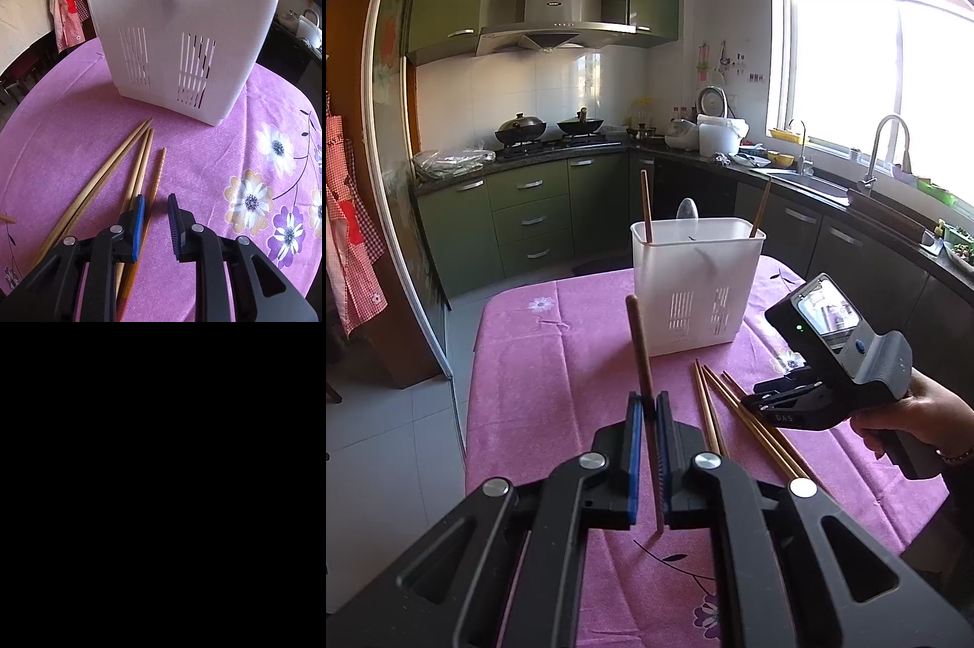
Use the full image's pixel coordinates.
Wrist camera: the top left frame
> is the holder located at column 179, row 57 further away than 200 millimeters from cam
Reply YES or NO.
NO.
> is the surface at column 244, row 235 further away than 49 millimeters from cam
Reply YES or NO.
YES.
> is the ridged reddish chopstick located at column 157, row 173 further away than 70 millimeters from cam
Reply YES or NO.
YES.
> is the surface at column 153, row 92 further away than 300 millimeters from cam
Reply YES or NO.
NO.
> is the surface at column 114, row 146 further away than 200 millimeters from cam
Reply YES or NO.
NO.
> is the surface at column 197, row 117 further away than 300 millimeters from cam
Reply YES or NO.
NO.
